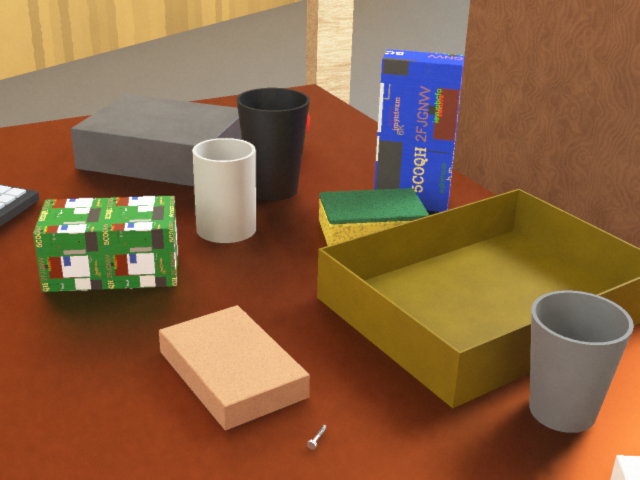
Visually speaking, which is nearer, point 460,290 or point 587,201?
point 460,290

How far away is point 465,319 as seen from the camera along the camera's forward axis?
30.62 inches

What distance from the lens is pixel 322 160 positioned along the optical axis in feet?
3.63

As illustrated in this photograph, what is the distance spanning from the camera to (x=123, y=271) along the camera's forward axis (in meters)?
0.81

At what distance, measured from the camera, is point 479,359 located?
2.176 ft

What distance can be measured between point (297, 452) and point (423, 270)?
29.1cm

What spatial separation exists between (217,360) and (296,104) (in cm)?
41.3

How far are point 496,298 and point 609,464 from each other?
0.23 m

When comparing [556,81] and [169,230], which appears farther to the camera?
[556,81]

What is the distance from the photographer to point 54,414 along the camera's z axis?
0.65 meters

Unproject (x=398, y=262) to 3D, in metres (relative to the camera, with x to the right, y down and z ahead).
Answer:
(0.079, 0.023, 0.852)

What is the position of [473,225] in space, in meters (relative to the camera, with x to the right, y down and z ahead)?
(0.162, -0.015, 0.894)

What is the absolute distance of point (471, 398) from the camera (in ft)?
2.23

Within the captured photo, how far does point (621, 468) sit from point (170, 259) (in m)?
0.45

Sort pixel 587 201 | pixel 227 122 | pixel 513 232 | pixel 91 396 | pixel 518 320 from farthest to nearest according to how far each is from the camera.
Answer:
pixel 587 201, pixel 227 122, pixel 513 232, pixel 518 320, pixel 91 396

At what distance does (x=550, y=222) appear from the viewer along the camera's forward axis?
2.909ft

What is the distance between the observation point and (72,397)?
67.0 cm
